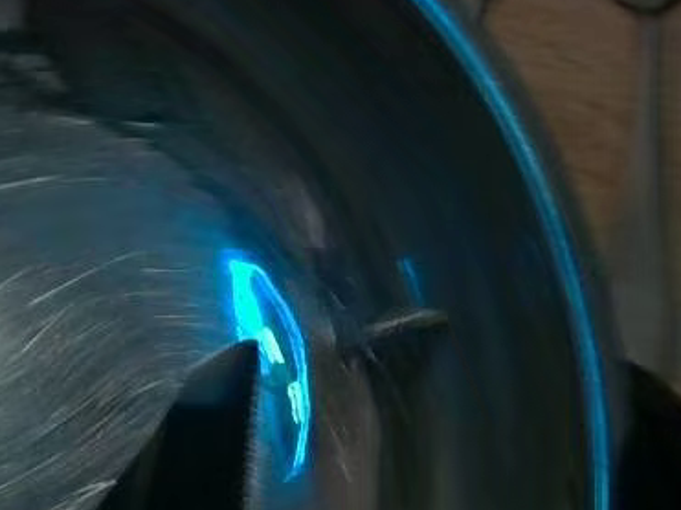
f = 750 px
The point at [112, 167] is how far from the camera?
A) 339 mm
B) 241 mm
C) 121 mm
D) 171 mm
Answer:
C
What's the camera depth reading for the point at [347, 323]?
A) 114 mm
B) 174 mm
Answer:
A
What is the depth value of the point at [116, 167]?
A) 56 mm
B) 121 mm
Answer:
B
How far from the camera would you say the point at [63, 476] is?
A) 159 mm
B) 110 mm
C) 335 mm
D) 231 mm
Answer:
B
I'm checking: the point at [298, 268] further than 200 mm from the camera?
A) Yes
B) No
Answer:
B
From the viewpoint of this shot, is the point at [344, 235] under 71 mm away?
A) Yes
B) No
Answer:
B
How far away does the point at [188, 197] sit from the point where this was shot?
A) 121 mm
B) 64 mm
Answer:
A
